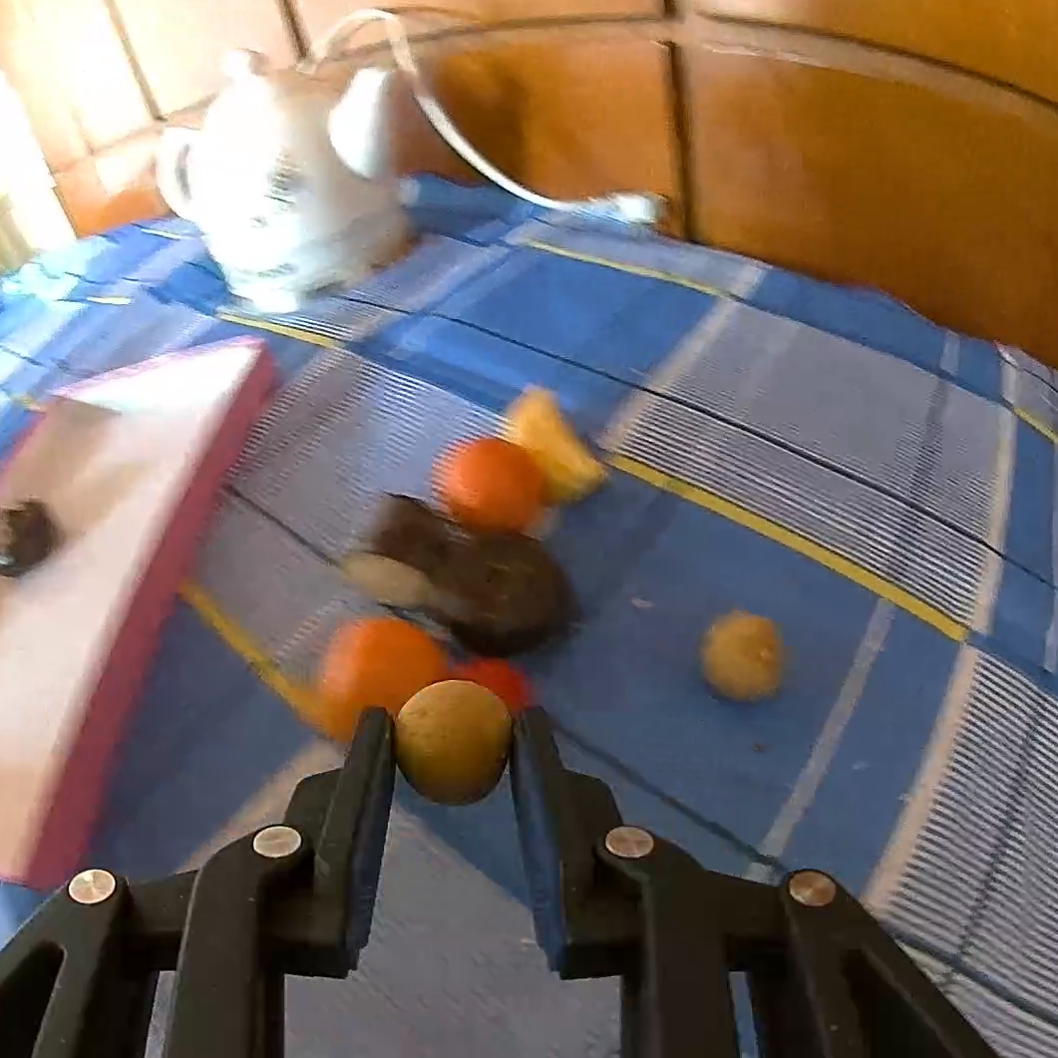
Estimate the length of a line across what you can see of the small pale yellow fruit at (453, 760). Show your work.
Physical span ≈ 2.4 cm
Edge pixels: (453, 680), (453, 804)
Span in the image = 804 − 680 = 124 px
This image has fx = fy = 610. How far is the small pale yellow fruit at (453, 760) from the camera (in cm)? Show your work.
Distance from the camera = focal length × physical span / span in the image = 610 × 2.4 / 124 = 11.8 cm
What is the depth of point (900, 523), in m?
0.197
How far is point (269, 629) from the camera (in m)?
0.229
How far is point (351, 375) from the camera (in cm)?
32.2
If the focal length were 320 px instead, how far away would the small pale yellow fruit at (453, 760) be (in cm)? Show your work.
Distance from the camera = focal length × physical span / span in the image = 320 × 2.4 / 124 = 6.2 cm
